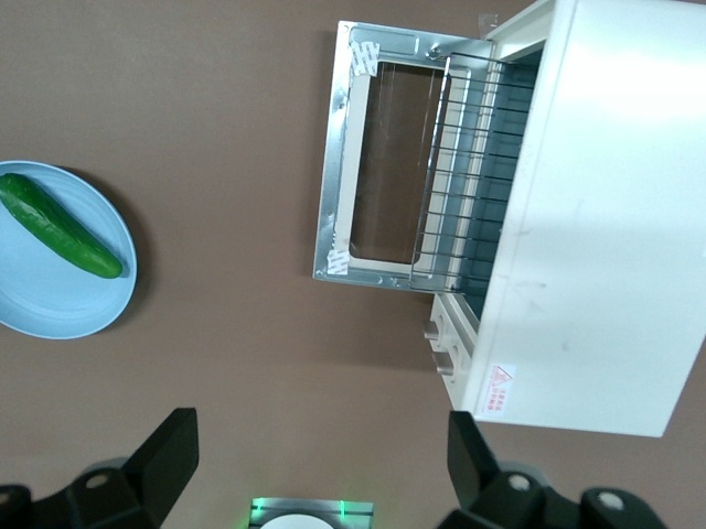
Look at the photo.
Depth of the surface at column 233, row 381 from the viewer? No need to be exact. 24 inches
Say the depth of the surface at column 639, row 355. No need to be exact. 15 inches
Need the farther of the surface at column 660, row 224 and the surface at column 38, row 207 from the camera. The surface at column 38, row 207
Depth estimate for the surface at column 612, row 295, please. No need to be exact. 14 inches
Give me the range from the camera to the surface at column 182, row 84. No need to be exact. 19 inches
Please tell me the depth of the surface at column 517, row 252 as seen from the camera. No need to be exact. 13 inches
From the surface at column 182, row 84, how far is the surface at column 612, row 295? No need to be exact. 19 inches
